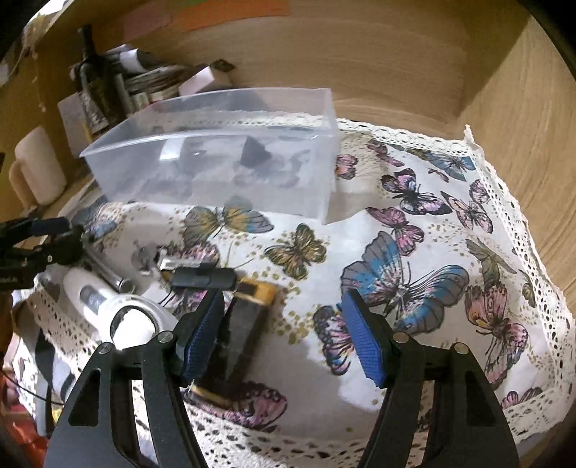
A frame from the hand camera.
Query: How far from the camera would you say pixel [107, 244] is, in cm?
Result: 16.8
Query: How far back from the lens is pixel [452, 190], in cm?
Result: 20.5
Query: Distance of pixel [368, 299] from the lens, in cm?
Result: 13.1
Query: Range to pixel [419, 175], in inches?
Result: 8.8
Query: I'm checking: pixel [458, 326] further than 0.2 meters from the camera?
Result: no
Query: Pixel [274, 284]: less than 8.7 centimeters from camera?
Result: no
